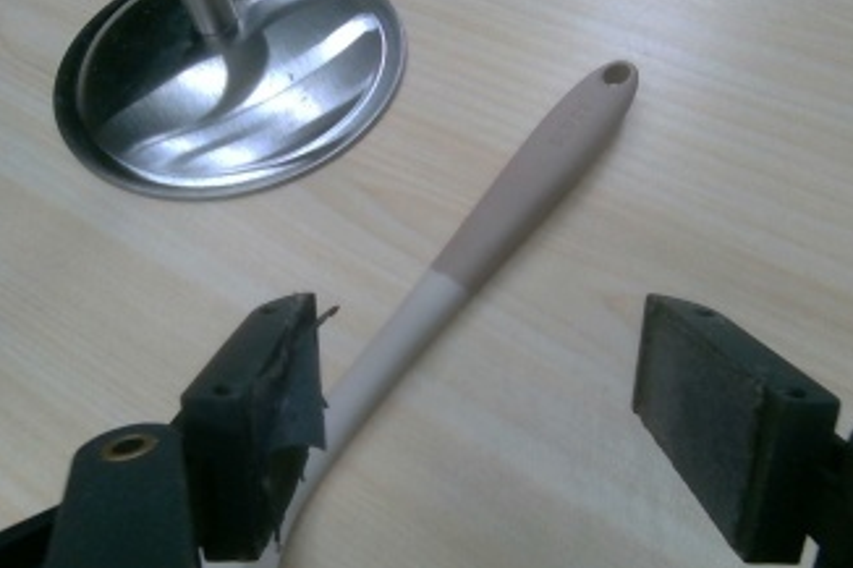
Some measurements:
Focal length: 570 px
### Hey, how wide's the taupe handle at (566, 142) in cm? Tell me briefly.
The true width of the taupe handle at (566, 142) is 2.1 centimetres.

### Depth reading at the taupe handle at (566, 142) in cm? Tell me briefly.
Looking through the camera, the taupe handle at (566, 142) is about 20.3 centimetres away.

